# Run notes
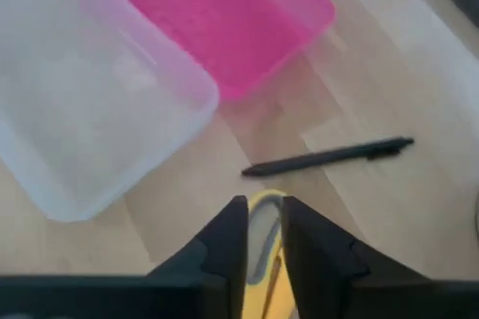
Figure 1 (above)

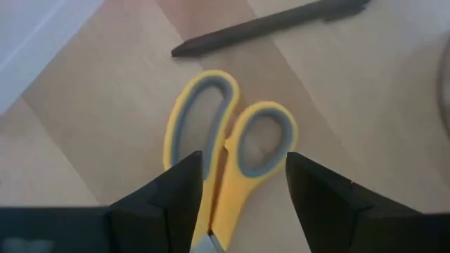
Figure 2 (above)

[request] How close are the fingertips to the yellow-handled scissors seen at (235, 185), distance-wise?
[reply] Roughly 0.026 meters.
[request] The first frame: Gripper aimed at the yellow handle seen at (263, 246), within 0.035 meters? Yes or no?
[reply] No.
